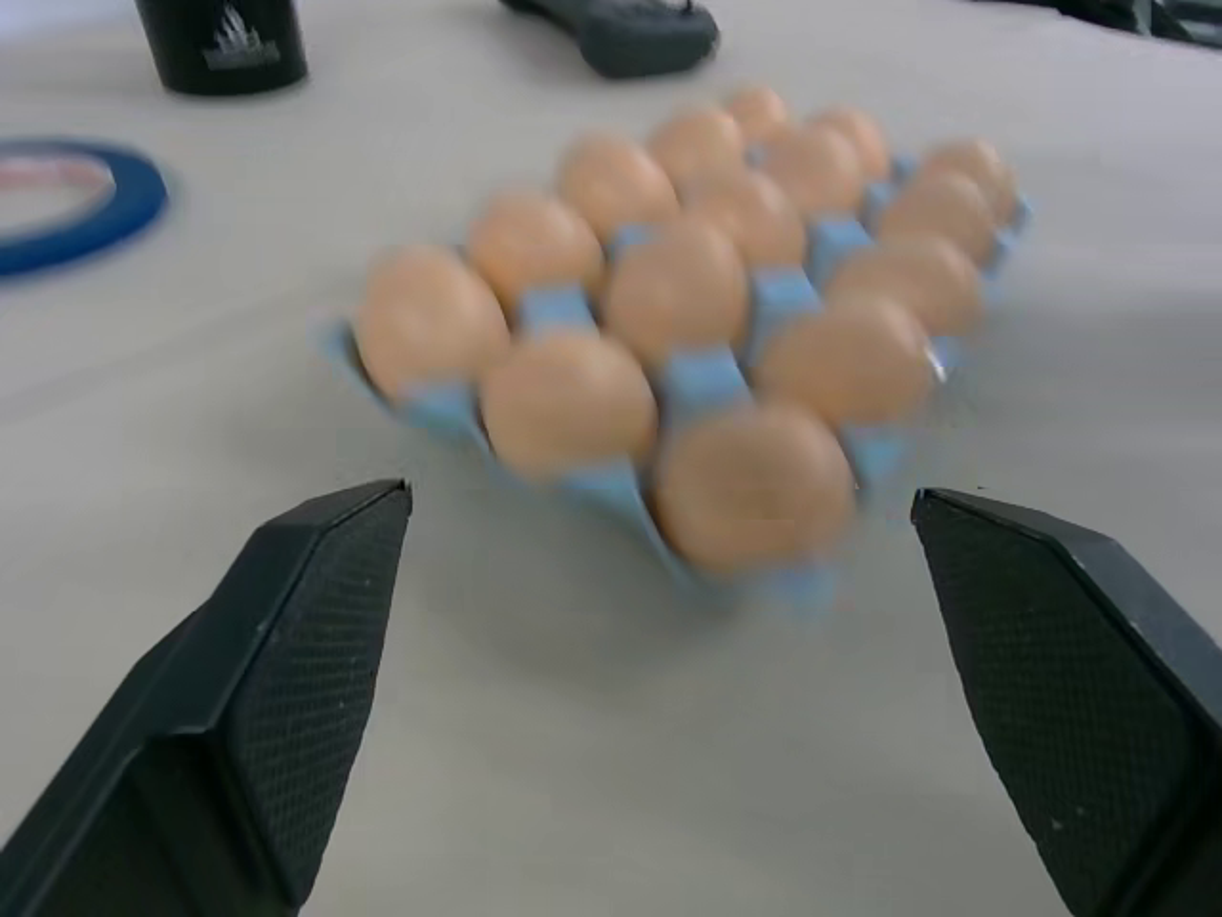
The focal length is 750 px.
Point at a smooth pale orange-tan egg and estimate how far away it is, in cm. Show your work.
Pixel: (753, 482)
Opposite edges: (653, 506), (848, 468)
Size in pixels = √((848 − 653)² + (506 − 468)²) = 199 px
Physical size ≈ 4.4 cm
Depth = focal length × physical size / size in pixels = 750 × 4.4 / 199 = 16.6 cm
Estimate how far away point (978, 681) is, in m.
0.086
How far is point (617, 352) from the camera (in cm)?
17.8
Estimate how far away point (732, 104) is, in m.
0.317
